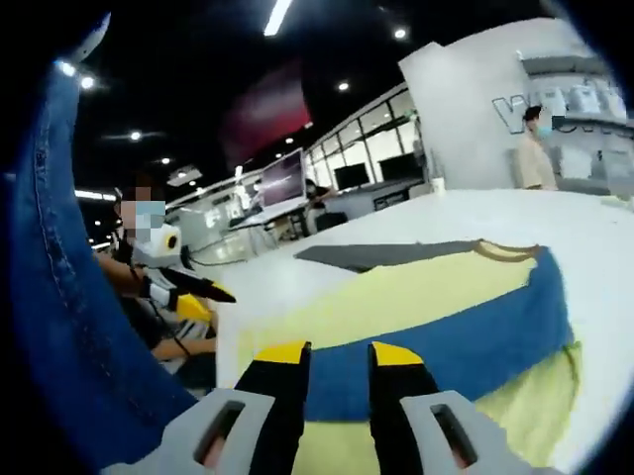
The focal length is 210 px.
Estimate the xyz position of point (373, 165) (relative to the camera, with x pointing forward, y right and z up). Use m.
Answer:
(4.396, 0.978, 1.853)

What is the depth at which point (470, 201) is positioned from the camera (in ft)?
2.240

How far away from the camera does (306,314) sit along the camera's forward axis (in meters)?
0.294

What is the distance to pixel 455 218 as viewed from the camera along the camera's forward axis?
53.8 cm

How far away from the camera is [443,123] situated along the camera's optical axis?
2070 mm

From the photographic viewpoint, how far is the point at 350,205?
2711 millimetres

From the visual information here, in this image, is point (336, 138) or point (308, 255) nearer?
point (308, 255)

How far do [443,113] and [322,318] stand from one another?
114.71 inches

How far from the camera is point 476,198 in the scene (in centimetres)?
70.2

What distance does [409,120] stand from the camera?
10.322ft

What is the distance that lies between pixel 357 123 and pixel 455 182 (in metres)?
3.019

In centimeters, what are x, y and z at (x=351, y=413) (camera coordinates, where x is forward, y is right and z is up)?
(13.0, 1.7, -13.3)

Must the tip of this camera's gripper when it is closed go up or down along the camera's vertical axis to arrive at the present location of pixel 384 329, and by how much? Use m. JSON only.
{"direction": "down", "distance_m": 0.037}

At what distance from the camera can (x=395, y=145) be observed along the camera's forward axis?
368.7 centimetres

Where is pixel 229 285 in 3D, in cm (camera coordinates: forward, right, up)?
(51.9, -27.5, -10.2)

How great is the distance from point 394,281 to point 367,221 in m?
0.520

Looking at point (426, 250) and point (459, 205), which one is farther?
point (459, 205)

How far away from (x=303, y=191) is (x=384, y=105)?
3.825 metres

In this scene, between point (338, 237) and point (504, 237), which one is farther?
point (338, 237)

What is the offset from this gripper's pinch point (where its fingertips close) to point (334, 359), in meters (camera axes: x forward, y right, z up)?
(0.069, -0.007, -0.061)

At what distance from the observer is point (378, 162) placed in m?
4.062

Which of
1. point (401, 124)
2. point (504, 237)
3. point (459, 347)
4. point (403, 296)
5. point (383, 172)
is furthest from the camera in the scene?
point (383, 172)

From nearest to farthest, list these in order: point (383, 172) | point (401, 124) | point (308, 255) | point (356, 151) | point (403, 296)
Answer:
point (403, 296)
point (308, 255)
point (401, 124)
point (383, 172)
point (356, 151)

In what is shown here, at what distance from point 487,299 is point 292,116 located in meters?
0.866

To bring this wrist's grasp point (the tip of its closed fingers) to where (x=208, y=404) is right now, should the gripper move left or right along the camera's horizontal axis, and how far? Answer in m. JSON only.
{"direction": "left", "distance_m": 0.051}

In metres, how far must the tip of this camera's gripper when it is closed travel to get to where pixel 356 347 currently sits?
0.094

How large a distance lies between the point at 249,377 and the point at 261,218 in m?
0.865
